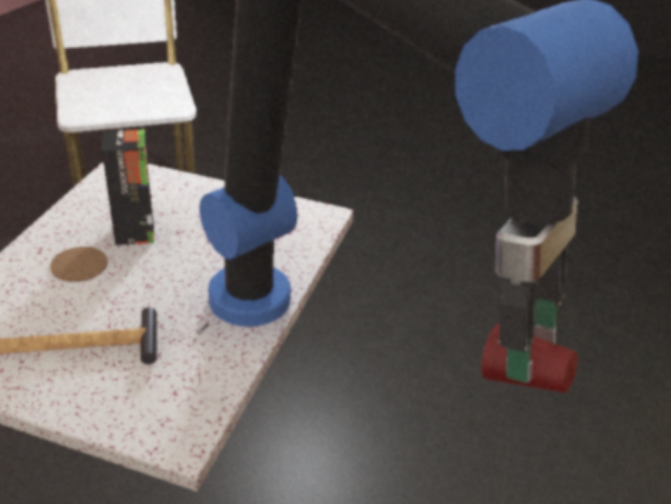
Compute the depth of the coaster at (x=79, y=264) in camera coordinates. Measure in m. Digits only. 1.41
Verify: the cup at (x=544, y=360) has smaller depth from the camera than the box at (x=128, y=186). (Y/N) Y.
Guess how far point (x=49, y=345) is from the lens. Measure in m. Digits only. 1.21
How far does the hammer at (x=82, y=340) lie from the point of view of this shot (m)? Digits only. 1.22
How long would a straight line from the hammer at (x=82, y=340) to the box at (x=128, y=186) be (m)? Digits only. 0.31
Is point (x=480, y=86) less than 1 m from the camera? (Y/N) Y.
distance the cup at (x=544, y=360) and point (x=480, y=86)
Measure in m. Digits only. 0.31
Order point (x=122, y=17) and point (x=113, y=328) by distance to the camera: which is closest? point (x=113, y=328)
